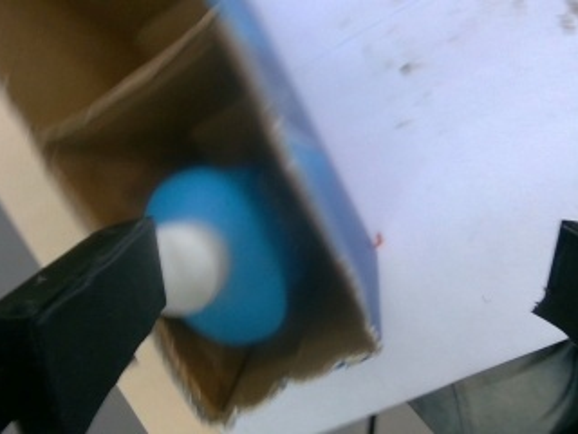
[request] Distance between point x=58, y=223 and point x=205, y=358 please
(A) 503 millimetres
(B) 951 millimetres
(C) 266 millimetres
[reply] (C)
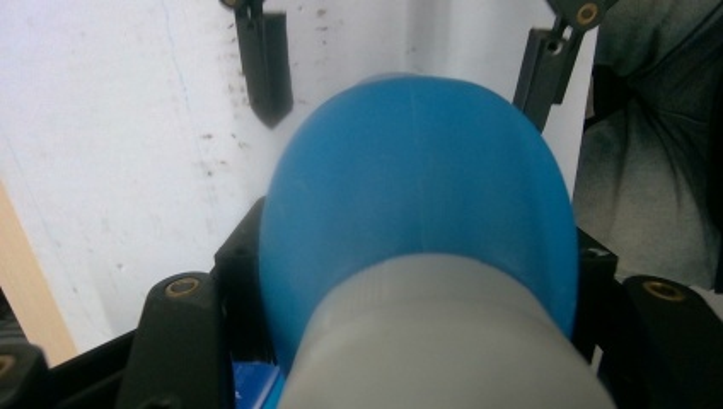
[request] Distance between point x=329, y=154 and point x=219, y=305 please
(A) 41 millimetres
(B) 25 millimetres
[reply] (A)
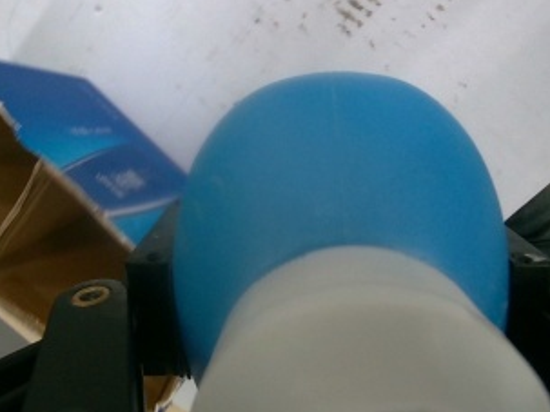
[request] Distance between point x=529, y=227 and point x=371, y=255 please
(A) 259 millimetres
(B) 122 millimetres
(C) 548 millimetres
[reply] (C)
